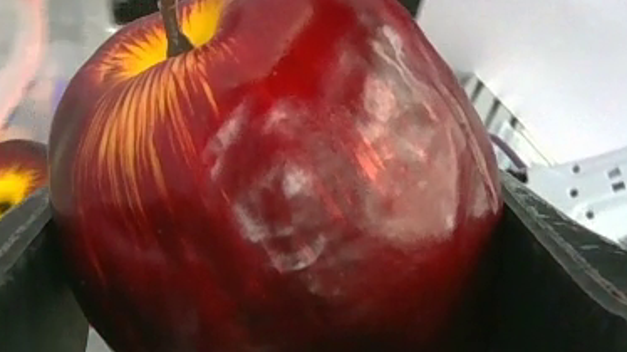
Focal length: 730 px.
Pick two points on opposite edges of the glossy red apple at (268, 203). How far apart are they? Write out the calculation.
Actual size ≈ 7.0 cm
Edges: (50, 189), (502, 218)
Size in the image = √((502 − 50)² + (218 − 189)²) = 453 px
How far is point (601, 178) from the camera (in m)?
0.49
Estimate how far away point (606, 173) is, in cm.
49.1
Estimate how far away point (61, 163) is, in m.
0.11
